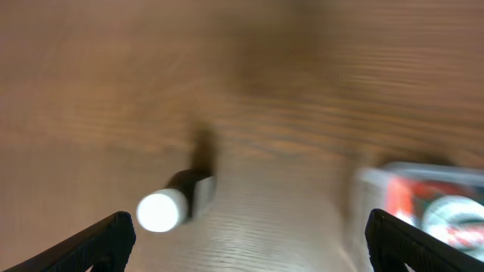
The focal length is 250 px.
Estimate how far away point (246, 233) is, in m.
0.28
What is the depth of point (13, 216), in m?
0.31
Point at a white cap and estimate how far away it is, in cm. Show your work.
Pixel: (162, 208)
Endpoints: (139, 222), (185, 199)
Size in the image = sqrt((185 - 139)^2 + (222 - 199)^2) = 51 px
Actual size: about 3.8 cm
Depth = focal length * actual size / size in the image = 250 * 3.8 / 51 = 18.6 cm
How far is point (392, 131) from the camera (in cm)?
27.3
